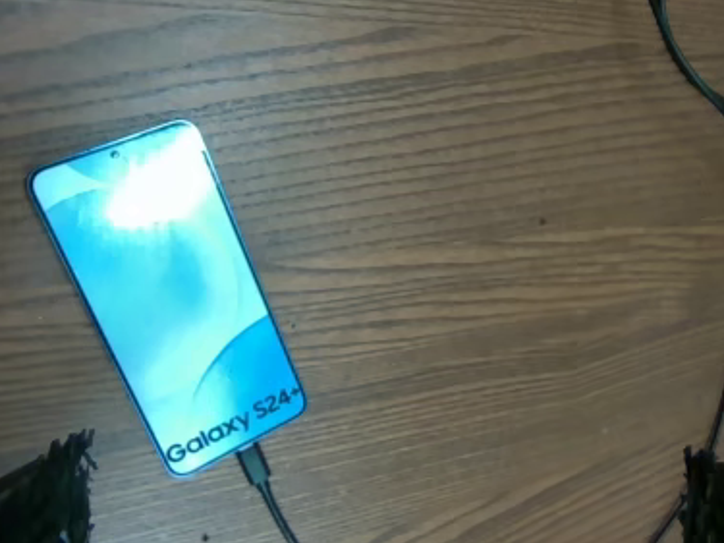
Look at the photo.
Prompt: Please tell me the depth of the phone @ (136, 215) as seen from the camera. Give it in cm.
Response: 28.1 cm

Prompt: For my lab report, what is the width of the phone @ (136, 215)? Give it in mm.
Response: 74 mm

